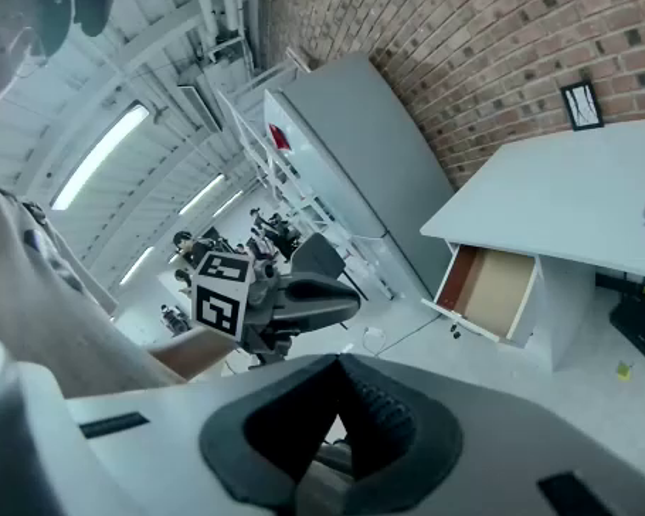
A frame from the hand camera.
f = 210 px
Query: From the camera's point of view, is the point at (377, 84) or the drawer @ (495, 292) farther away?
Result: The point at (377, 84) is farther.
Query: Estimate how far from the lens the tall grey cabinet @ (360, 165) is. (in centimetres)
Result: 93 cm, roughly.
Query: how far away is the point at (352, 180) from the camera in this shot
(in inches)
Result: It's about 37 in away.
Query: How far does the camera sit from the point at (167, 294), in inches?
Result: That's 178 in.
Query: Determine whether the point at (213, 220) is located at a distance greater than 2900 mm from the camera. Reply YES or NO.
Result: YES
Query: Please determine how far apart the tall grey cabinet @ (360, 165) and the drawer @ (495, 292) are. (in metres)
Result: Close to 0.76 m.
